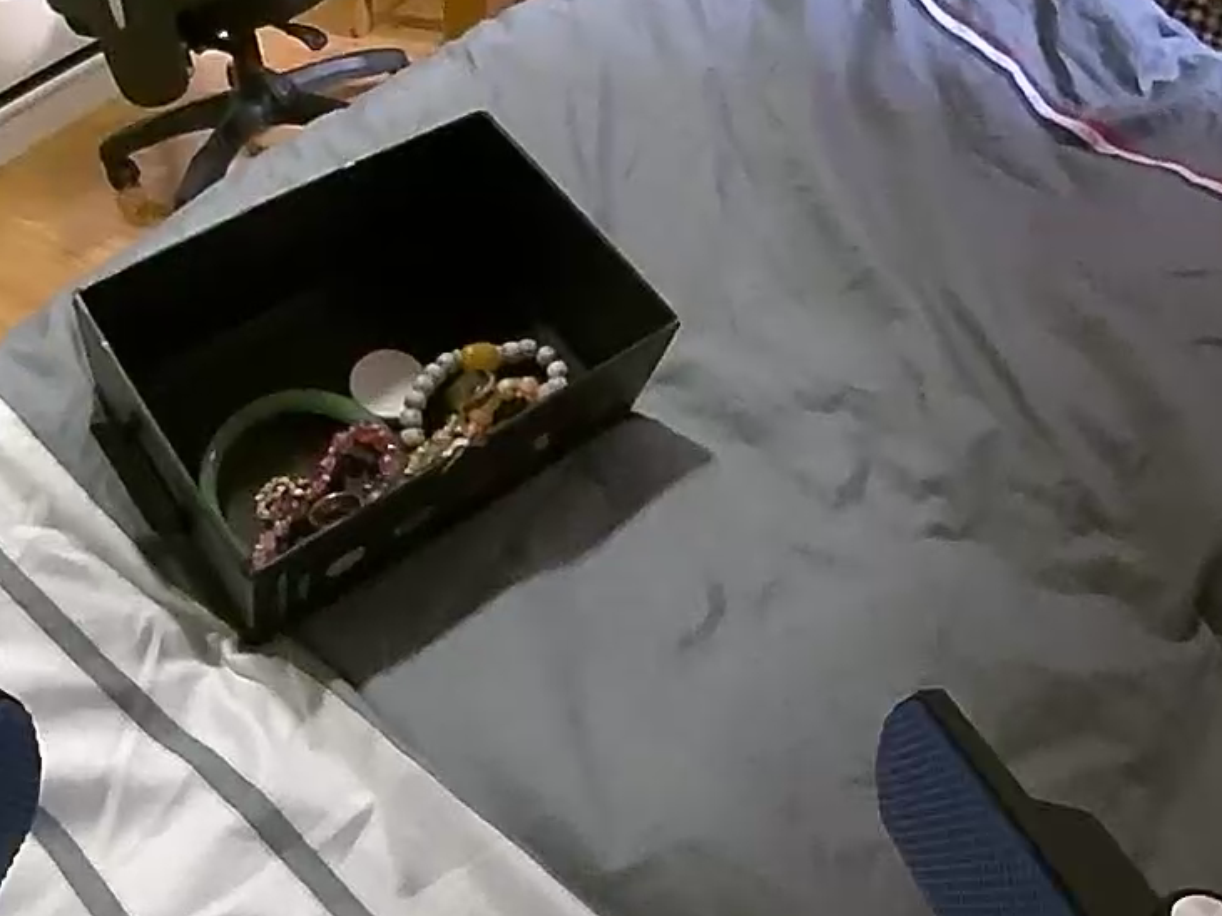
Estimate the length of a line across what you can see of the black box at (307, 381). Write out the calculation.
Actual size ≈ 19.3 cm
Edges: (128, 490), (583, 214)
Size in the image = √((583 - 128)² + (490 - 214)²) = 532 px
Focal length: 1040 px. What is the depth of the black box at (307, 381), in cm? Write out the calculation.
Depth = focal length × actual size / size in the image = 1040 × 19.3 / 532 = 37.7 cm
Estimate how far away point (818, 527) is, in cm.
34.9
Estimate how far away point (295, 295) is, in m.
0.396
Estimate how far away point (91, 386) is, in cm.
37.9
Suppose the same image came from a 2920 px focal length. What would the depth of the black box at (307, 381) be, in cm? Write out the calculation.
Depth = focal length × actual size / size in the image = 2920 × 19.3 / 532 = 105.9 cm
